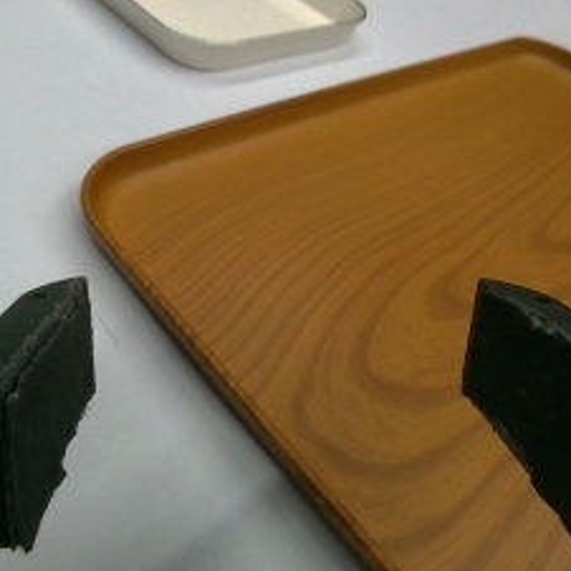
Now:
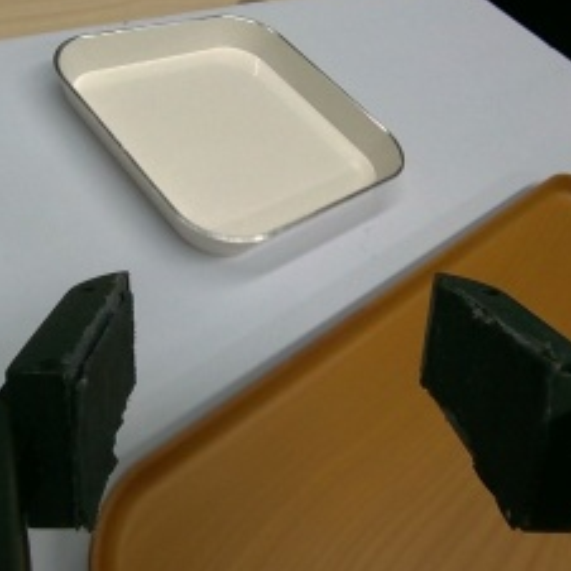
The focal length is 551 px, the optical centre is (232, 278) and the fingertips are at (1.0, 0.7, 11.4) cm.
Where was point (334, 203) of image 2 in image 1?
[302, 31]
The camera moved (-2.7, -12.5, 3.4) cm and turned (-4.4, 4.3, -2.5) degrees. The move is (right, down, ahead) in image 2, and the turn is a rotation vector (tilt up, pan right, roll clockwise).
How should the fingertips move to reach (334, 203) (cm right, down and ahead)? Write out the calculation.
Same point in image 1: (302, 31)
Lens distortion: small
Without the rotation = (302, 31) rotated by (4.4, -4.3, 2.5) degrees = (274, -17)
Shift in y = -17 - 203 = -220 px
Pixels from centre = -17 - 278 = -295 px
Depth = (focal length * move down - pixels from centre * move ahead) / shift = (551 * (-12.5) - (-295) * 3.4) / (-220) = (-6887.5 - (-1003)) / (-220) = -5884.5 / (-220) = 26.7 cm
Right of the camera = (x - centre x) * depth / focal length = (334 - 232) * 26.7 / 551 = 4.9 cm
Down from the camera = (y - centre y) * depth / focal length = (203 - 278) * 26.7 / 551 = -3.6 cm
From the fingertips = (right, down, depth) - fingertips = (4.9, -3.6, 26.7) - (1.0, 0.7, 11.4) = (3.9, -4.3, 15.3) cm
Is that point where the fingertips would close? no
